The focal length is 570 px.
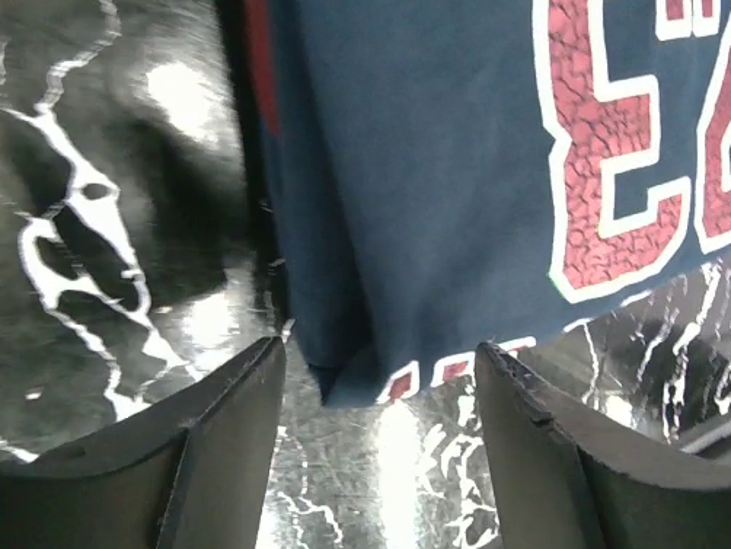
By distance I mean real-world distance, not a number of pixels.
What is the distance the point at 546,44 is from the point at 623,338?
0.613 ft

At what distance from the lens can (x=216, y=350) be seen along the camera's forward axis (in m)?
0.175

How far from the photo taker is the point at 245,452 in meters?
0.110

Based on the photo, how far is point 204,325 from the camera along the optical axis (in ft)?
0.560

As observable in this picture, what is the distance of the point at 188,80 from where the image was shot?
14.7cm

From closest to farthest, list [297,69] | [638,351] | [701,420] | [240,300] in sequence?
[297,69]
[240,300]
[638,351]
[701,420]

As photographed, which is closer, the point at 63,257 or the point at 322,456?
the point at 63,257

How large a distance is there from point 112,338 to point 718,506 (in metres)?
0.151

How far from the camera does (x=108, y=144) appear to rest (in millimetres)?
143

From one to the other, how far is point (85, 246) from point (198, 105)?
4.7 cm

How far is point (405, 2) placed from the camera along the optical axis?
0.124 meters

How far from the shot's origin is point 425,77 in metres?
0.131

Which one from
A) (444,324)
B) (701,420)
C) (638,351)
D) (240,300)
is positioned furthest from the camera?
(701,420)

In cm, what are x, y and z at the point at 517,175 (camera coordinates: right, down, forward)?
(4.0, -2.6, 14.9)

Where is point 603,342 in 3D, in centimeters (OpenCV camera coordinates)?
(11.8, 3.4, 27.5)

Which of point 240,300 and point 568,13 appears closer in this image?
point 568,13

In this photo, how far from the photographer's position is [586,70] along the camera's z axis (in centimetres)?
15.1

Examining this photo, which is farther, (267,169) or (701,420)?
(701,420)

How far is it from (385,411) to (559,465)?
0.471ft

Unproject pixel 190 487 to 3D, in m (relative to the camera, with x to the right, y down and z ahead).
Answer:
(-0.025, 0.030, 0.080)

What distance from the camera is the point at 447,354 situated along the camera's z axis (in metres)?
0.157

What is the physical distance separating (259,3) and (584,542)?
4.95 inches

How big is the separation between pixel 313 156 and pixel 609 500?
9.9cm
